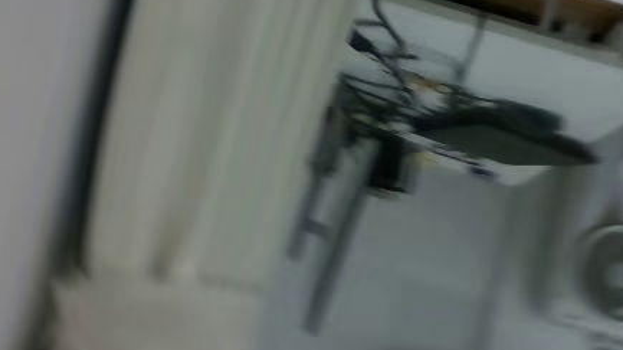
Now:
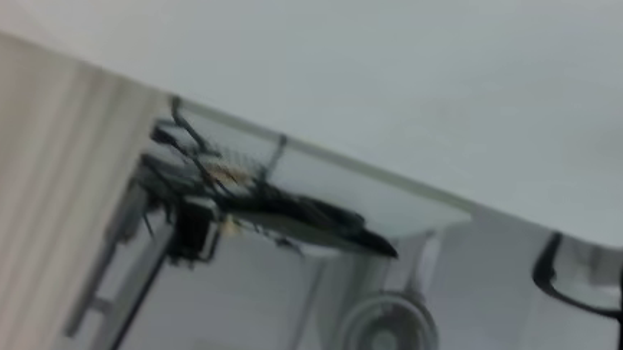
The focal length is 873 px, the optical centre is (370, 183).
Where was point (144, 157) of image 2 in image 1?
[342, 77]
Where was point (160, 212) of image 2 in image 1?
[356, 147]
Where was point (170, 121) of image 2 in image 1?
[369, 19]
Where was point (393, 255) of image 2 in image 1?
[595, 162]
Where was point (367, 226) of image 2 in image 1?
[566, 131]
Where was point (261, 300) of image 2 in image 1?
[459, 238]
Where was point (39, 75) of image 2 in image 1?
out of view
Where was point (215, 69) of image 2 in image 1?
out of view
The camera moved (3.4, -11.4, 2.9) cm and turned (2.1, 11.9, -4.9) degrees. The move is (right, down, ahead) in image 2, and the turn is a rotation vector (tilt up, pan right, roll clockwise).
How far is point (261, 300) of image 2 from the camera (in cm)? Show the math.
In image 1: (459, 238)
Lens distortion: small
Without the rotation = (459, 238) rotated by (-2.1, -11.9, 4.9) degrees = (271, 270)
Parallax in y = 270 - 300 = -30 px
Pixels from centre = 270 - 183 = 87 px
Depth = (focal length × move down - pixels from centre × move ahead) / parallax = (873 × (-11.4) - 87 × 2.9) / (-30) = (-9952.2 - 252.3) / (-30) = -10204.5 / (-30) = 340.1 cm
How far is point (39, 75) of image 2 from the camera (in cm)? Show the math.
In image 1: out of view, so can't triangulate
Depth by eye ≈ 70.5 cm
